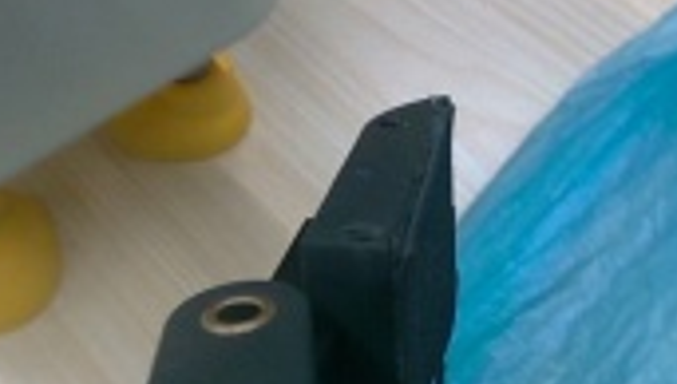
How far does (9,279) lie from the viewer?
0.897ft

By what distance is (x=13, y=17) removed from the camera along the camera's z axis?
189 millimetres

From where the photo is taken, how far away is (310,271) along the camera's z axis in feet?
0.248

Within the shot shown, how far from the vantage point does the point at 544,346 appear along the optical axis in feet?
0.745

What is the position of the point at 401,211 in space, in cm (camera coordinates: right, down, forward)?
(0.6, 0.2, 7.9)

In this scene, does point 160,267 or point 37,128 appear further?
point 160,267

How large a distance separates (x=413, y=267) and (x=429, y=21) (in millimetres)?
264

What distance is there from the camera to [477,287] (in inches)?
9.13

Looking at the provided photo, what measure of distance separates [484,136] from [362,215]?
0.227 m

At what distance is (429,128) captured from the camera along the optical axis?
0.096 metres

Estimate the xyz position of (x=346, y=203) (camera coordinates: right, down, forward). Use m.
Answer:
(0.001, 0.001, 0.081)

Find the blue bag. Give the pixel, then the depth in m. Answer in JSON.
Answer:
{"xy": [675, 239], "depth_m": 0.236}

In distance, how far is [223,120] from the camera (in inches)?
11.82

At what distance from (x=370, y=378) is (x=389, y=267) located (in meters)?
0.011

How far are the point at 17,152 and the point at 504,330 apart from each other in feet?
0.408

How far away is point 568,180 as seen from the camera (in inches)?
9.35

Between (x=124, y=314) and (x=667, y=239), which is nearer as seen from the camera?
(x=667, y=239)

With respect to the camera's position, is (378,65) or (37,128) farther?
(378,65)
